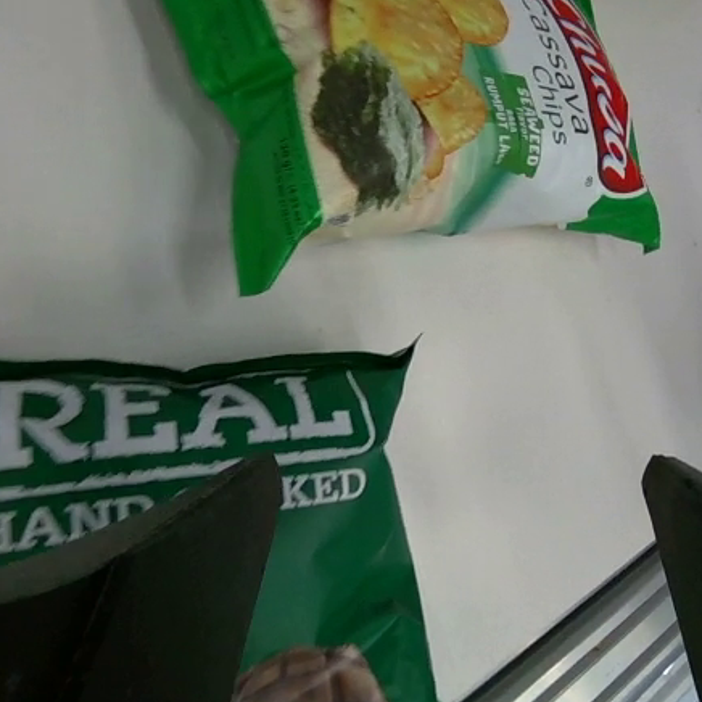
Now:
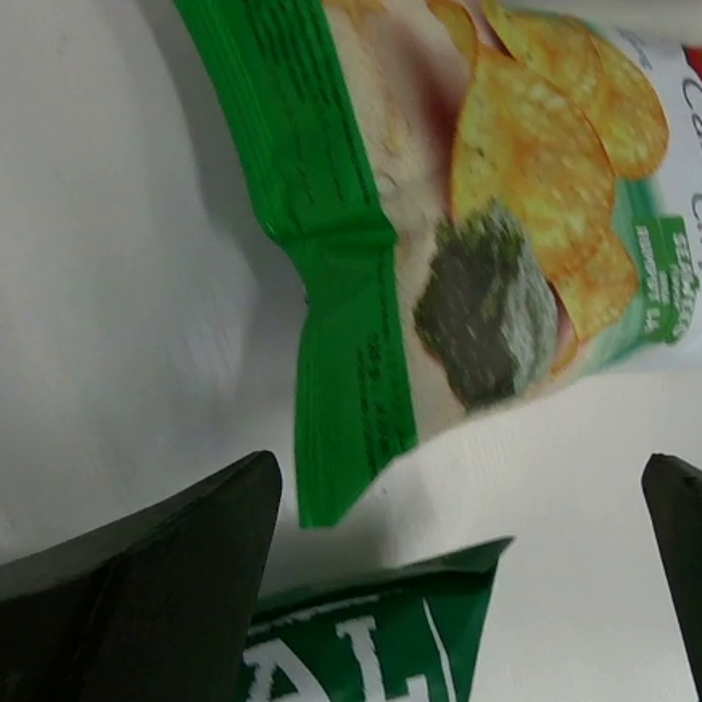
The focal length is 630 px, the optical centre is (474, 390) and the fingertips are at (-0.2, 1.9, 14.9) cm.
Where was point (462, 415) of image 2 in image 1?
[356, 200]
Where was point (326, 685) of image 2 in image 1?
[266, 403]
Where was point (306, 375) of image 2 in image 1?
[238, 185]
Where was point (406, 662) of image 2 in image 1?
[332, 400]
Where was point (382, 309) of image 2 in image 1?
[288, 120]
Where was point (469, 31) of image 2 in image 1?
out of view
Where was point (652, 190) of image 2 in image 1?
[496, 55]
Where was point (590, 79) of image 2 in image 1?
out of view
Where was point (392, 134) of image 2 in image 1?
[286, 0]
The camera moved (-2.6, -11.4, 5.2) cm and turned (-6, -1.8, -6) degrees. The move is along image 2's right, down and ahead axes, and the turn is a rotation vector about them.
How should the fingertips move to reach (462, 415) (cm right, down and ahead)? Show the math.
Same point in image 1: (356, 200)
Lens distortion: small
With the camera's turn undone = (356, 200) rotated by (6, 1.8, 6) degrees = (397, 116)
Disparity in y = 116 - 415 = -299 px
Pixels from centre = 116 - 390 = -274 px
Depth = (focal length * move down - pixels from centre * move ahead) / disparity = (630 * (-11.4) - (-274) * 5.2) / (-299) = (-7182 - (-1424.8)) / (-299) = -5757.2 / (-299) = 19.3 cm
Right of the camera = (x - centre x) * depth / focal length = (462 - 474) * 19.3 / 630 = -0.4 cm
Down from the camera = (y - centre y) * depth / focal length = (415 - 390) * 19.3 / 630 = 0.8 cm
From the fingertips = (right, down, depth) - fingertips = (-0.4, 0.8, 19.3) - (-0.2, 1.9, 14.9) = (-0.2, -1.1, 4.4) cm
Between the fingers? no
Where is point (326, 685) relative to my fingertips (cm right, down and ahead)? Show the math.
Same point in image 1: (266, 403)
Lens distortion: small
With the camera's turn undone = (266, 403) rotated by (6, 1.8, 6) degrees = (290, 316)
Disparity in y = 316 - 685 = -369 px
Pixels from centre = 316 - 390 = -74 px
Depth = (focal length * move down - pixels from centre * move ahead) / disparity = (630 * (-11.4) - (-74) * 5.2) / (-369) = (-7182 - (-384.8)) / (-369) = -6797.2 / (-369) = 18.4 cm
Right of the camera = (x - centre x) * depth / focal length = (326 - 474) * 18.4 / 630 = -4.3 cm
Down from the camera = (y - centre y) * depth / focal length = (685 - 390) * 18.4 / 630 = 8.6 cm
From the fingertips = (right, down, depth) - fingertips = (-4.3, 8.6, 18.4) - (-0.2, 1.9, 14.9) = (-4.1, 6.7, 3.5) cm
Between the fingers? no
